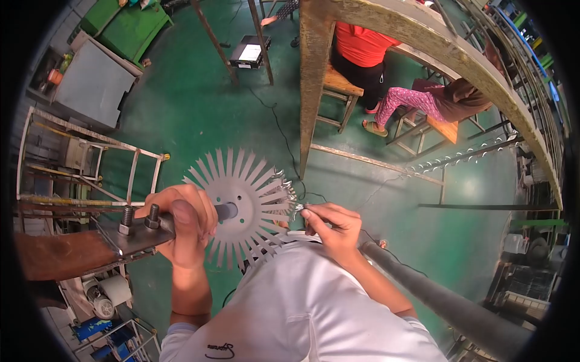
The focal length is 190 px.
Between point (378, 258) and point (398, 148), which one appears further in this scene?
point (398, 148)

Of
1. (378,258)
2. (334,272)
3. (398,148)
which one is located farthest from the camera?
(398,148)

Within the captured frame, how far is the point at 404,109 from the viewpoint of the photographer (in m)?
1.53

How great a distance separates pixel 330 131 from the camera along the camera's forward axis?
154.3 centimetres

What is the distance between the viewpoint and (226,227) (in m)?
0.30

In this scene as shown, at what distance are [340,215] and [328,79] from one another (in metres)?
0.96

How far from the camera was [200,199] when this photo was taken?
164 mm

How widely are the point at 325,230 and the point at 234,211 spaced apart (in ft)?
0.51

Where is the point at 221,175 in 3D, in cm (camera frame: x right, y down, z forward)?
(-12.2, -0.7, 30.2)

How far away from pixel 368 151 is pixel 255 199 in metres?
1.56

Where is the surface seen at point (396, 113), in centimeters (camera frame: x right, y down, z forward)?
(105.9, -67.2, 159.7)

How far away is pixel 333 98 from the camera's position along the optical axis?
1.55 meters

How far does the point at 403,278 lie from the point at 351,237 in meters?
0.74

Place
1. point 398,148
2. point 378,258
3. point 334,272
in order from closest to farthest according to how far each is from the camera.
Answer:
point 334,272
point 378,258
point 398,148

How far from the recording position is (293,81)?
1.49 metres

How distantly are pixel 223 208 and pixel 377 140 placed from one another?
1.61 m

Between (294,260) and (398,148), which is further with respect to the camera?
(398,148)

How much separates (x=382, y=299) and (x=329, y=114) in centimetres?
147.5

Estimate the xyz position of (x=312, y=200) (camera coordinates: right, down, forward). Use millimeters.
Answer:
(154, 173, 1474)

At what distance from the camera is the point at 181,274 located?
0.628 ft

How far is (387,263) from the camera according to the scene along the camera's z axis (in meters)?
0.93

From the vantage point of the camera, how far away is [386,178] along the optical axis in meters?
1.57
